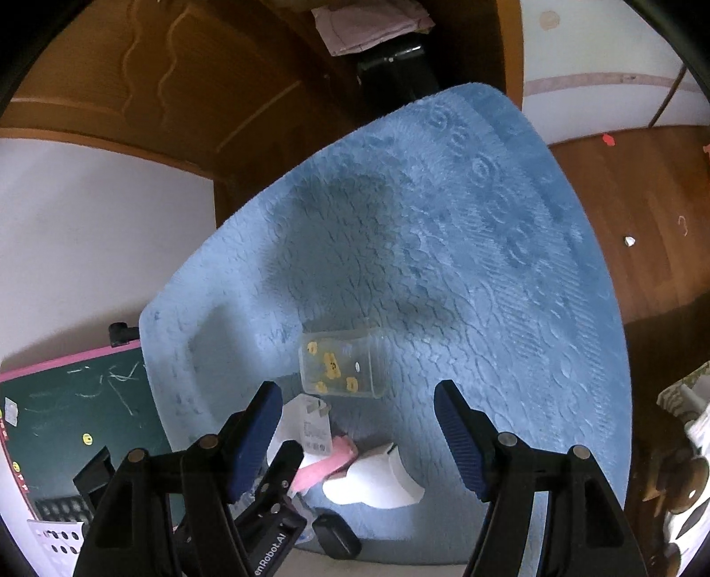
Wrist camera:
Distance of the surface at (533,334) from the lens, in centimeters?
Answer:
Approximately 14.6 cm.
what is distance of the surface at (520,179) to the camera
Give it in centimeters.
Answer:
Approximately 14.2 cm.
Of the two, the surface at (528,178) and the surface at (248,296), which is closest to the camera?
Answer:
The surface at (528,178).
From the camera, how far is the surface at (387,327), in centimeters?
Answer:
Approximately 19.0 cm.
Tell me the distance from the viewpoint to the surface at (203,279). Give it in centimeters.
Answer:
Approximately 28.6 cm.
How far is the surface at (392,358) from where the picture was taken, in centimeters?
Answer:
Approximately 19.0 cm.
How much distance lies between the surface at (387,327) and the surface at (392,358), point to point, in centimeters?
Answer:
Approximately 2.2 cm.
